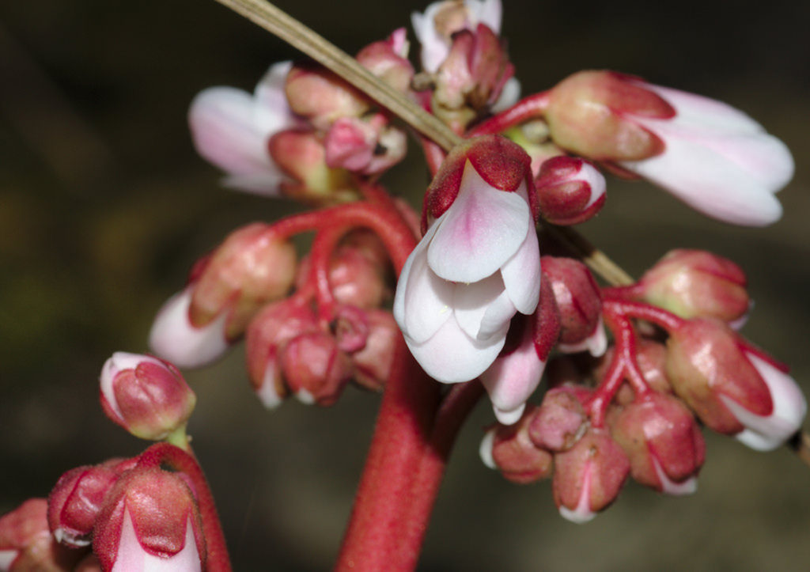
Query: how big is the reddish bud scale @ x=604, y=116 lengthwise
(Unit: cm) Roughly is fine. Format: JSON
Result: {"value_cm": 1}
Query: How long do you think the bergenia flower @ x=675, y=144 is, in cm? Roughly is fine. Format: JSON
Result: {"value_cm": 2}
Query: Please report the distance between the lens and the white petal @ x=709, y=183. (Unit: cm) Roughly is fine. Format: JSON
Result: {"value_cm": 13}
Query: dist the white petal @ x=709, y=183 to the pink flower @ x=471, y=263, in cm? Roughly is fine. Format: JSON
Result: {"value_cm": 3}
